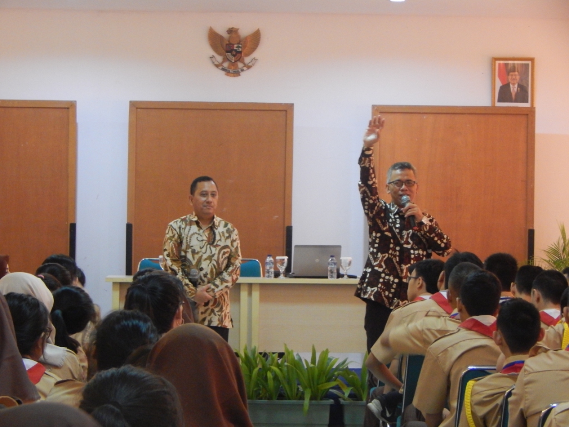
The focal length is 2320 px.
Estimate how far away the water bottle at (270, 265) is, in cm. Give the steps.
Endpoints: (269, 254), (269, 278)
Real size ≈ 17.0 cm
Size in the image = 278 - 254 = 24 px
Depth = focal length × real size / size in the image = 2320 × 17.0 / 24 = 1643.3 cm
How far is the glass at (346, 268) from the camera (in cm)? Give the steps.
Endpoints: (346, 256), (346, 278)
Real size ≈ 15.6 cm
Size in the image = 278 - 256 = 22 px
Depth = focal length × real size / size in the image = 2320 × 15.6 / 22 = 1645.1 cm
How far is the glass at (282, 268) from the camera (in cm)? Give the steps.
Endpoints: (281, 256), (281, 278)
Real size ≈ 15.7 cm
Size in the image = 278 - 256 = 22 px
Depth = focal length × real size / size in the image = 2320 × 15.7 / 22 = 1655.6 cm
